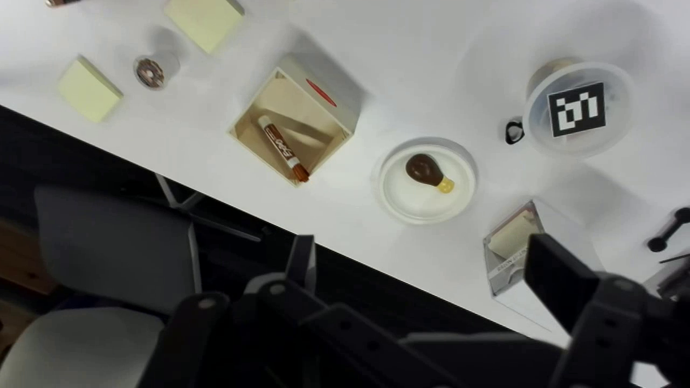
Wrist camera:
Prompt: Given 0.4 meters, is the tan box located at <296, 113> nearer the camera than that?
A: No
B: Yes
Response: A

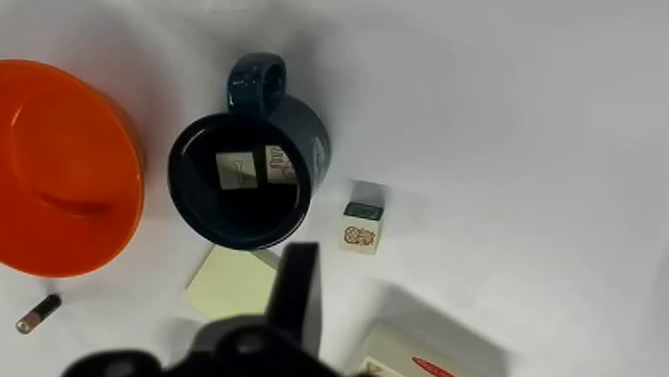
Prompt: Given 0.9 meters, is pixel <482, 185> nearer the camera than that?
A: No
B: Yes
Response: B

